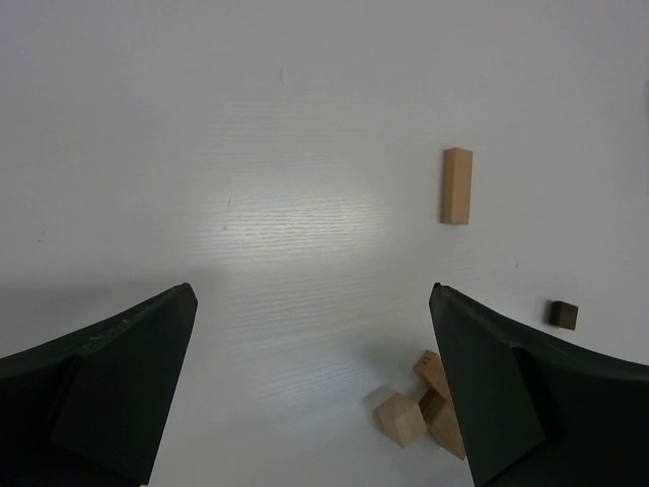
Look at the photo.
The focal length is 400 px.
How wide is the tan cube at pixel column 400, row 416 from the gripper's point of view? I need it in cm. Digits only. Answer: 3.9
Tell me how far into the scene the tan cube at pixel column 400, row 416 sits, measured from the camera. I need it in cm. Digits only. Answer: 34.5
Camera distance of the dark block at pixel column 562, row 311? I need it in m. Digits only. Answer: 0.463
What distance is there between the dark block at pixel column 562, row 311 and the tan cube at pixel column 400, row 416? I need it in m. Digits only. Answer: 0.253
